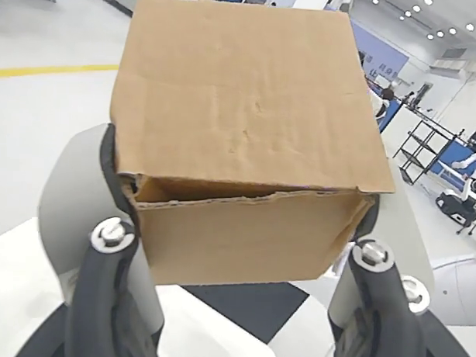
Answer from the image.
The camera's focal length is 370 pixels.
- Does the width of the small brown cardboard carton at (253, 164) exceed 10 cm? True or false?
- false
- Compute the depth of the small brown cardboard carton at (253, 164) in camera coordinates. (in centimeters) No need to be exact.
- approximately 10 cm
